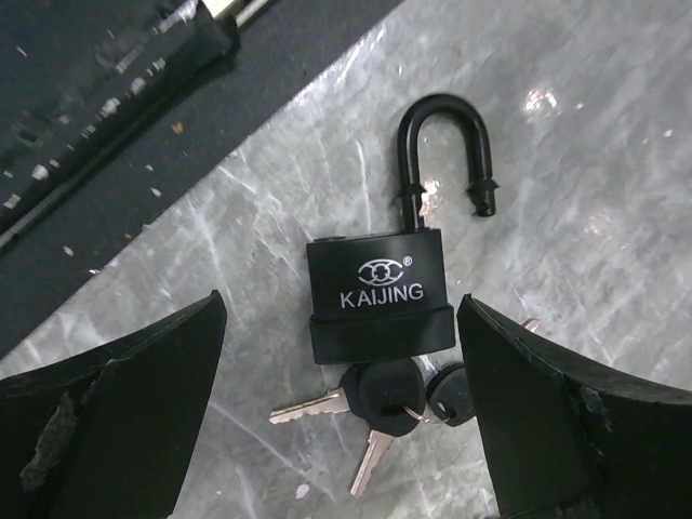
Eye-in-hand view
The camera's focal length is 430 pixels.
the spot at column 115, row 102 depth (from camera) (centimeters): 16.4
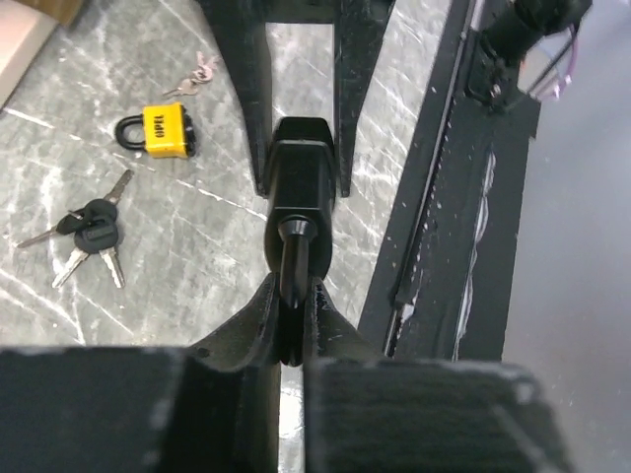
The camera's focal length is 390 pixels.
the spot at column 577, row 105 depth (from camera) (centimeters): 54.3
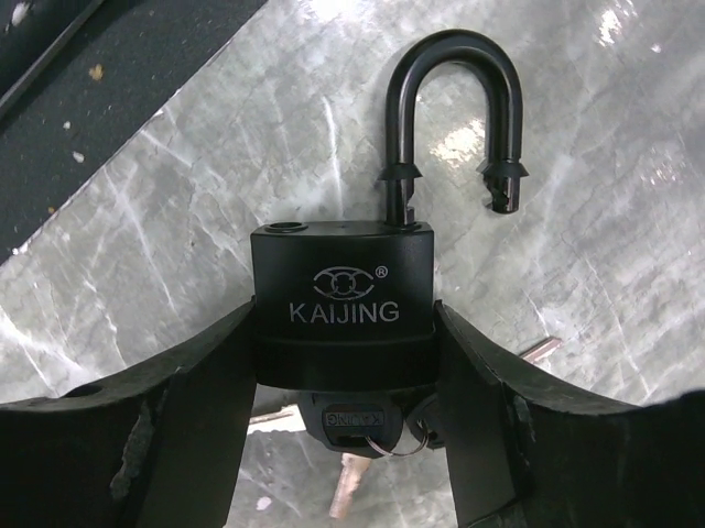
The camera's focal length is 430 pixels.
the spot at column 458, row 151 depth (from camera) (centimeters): 13.5
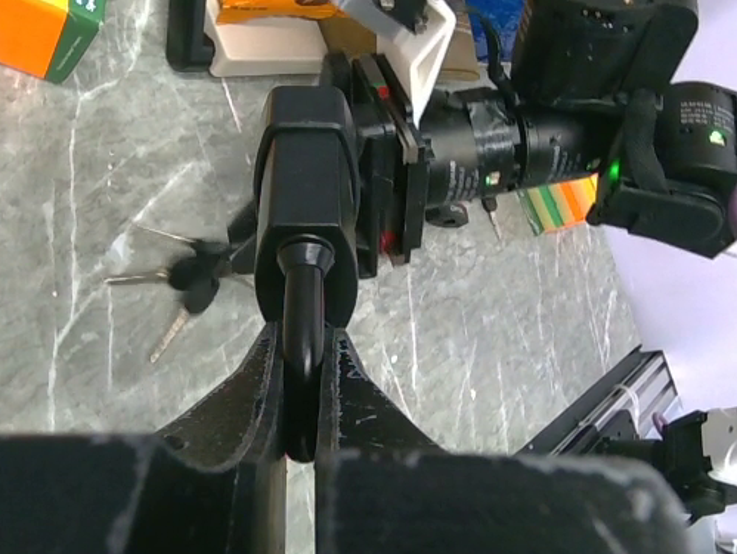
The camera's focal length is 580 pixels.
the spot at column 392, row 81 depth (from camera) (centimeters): 26.5
